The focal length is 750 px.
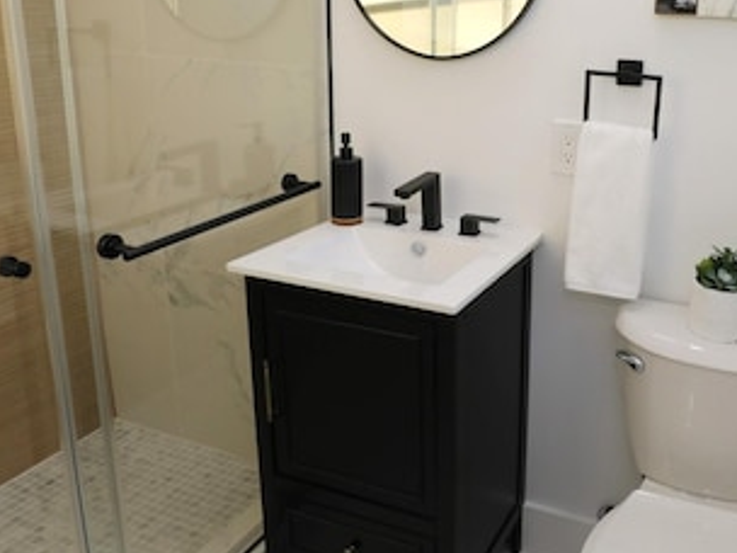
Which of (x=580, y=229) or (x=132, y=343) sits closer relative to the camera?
(x=580, y=229)

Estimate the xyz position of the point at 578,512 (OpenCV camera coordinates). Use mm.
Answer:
(561, 623, 2006)

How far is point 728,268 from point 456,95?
30.0 inches

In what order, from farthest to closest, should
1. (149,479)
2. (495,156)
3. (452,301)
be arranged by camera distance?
(149,479)
(495,156)
(452,301)

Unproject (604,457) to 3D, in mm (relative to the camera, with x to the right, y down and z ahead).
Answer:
(608, 462, 1911)

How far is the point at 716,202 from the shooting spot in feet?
5.11

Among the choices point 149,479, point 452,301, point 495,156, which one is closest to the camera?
point 452,301

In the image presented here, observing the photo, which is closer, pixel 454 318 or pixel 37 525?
pixel 454 318

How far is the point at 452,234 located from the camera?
1.81 meters

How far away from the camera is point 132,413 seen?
206cm

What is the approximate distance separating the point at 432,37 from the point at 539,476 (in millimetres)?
1179

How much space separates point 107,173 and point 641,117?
3.84ft

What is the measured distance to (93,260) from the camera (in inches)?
67.4

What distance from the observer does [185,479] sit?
2.23 metres

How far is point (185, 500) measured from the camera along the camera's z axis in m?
2.19

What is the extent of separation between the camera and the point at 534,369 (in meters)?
1.93

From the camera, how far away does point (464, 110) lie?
1806mm

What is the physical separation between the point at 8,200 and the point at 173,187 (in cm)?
39

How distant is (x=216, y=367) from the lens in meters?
2.23

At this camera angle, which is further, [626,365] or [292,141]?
[292,141]

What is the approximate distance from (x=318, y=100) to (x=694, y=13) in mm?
993

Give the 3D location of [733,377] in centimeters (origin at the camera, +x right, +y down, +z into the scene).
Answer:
(73, 21, 143)

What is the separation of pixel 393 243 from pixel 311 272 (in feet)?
1.01
